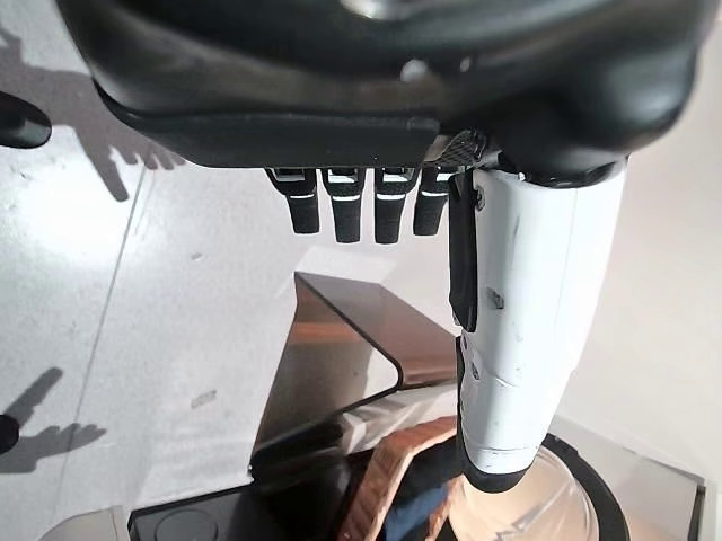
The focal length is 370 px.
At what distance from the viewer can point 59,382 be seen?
1.624 feet

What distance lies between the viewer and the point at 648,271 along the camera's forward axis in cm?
170.9

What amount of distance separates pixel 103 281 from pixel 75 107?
22.2 cm

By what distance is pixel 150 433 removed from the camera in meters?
0.596

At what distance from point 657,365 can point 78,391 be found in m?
2.034

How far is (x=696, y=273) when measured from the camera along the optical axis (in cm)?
160.7

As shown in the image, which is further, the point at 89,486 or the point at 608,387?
the point at 608,387

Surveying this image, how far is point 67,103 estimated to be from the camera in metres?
0.433

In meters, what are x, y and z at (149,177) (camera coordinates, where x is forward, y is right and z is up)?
(0.513, -0.309, 0.122)

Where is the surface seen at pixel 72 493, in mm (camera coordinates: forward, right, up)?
(534, -437, -336)

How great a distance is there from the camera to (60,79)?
1.395 ft

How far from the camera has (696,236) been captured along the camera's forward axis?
5.340 feet

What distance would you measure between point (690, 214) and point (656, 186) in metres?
0.194

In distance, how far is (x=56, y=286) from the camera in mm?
470

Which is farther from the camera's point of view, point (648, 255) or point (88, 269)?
point (648, 255)

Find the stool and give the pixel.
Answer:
(339, 362)

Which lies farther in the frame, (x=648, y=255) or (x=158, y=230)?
(x=648, y=255)

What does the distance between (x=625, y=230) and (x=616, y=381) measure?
0.723m
